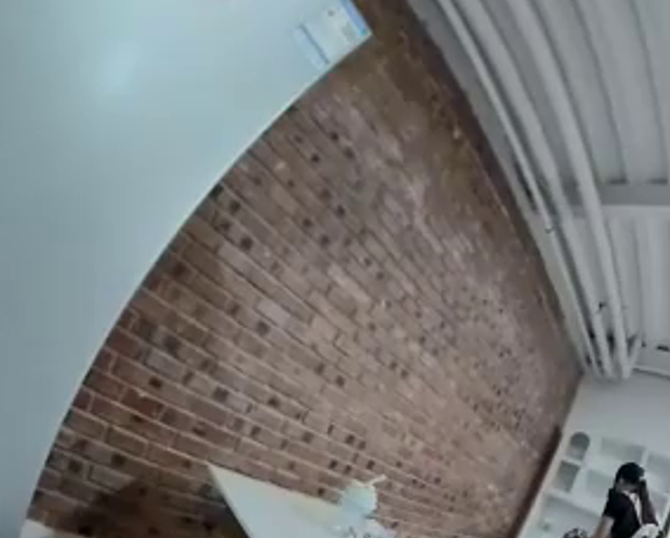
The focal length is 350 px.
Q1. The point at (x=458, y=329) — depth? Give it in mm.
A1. 1652 mm.

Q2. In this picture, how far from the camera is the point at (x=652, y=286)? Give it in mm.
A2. 2058 mm.

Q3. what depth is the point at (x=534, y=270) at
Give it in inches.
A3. 82.1 in.

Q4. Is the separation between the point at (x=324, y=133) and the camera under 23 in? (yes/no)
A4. No.

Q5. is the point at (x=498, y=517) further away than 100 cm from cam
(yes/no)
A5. Yes.

